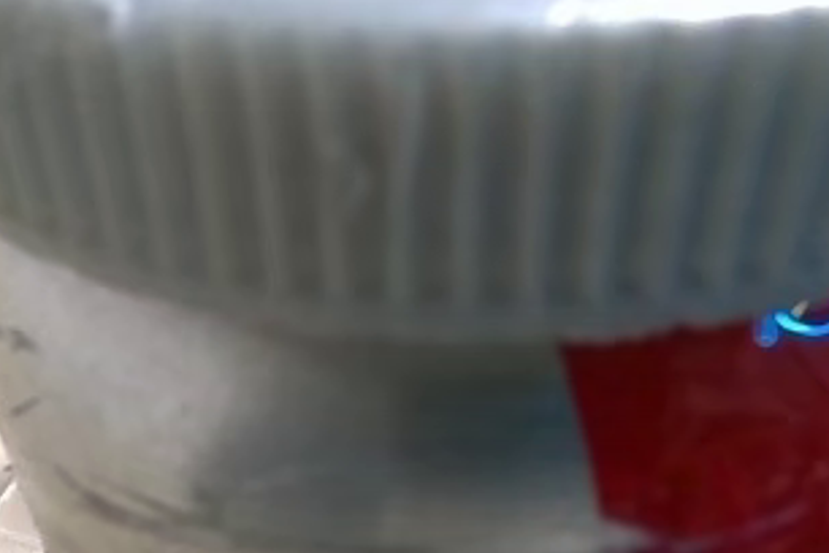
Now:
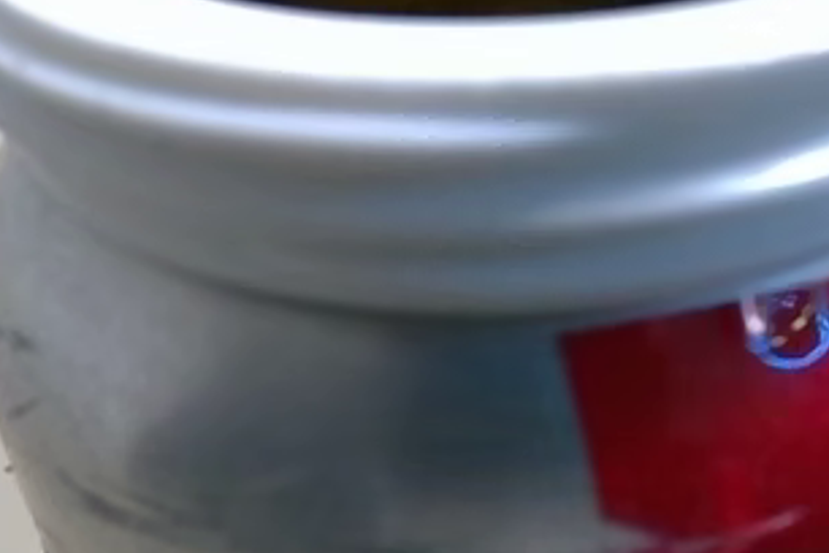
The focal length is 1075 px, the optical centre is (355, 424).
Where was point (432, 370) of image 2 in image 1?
moved
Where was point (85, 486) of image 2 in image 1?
on the gripper
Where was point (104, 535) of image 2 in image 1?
on the gripper
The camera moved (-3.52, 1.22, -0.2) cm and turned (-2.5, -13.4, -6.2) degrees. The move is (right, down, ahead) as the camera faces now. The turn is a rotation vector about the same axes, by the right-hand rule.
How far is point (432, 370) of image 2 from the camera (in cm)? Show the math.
Match in image 1: it moved, so can't triangulate
Depth by eye ≈ 5.6 cm
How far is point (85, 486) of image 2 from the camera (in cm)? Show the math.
Match in image 1: it moves with the camera, so can't triangulate
Depth by eye ≈ 6.2 cm
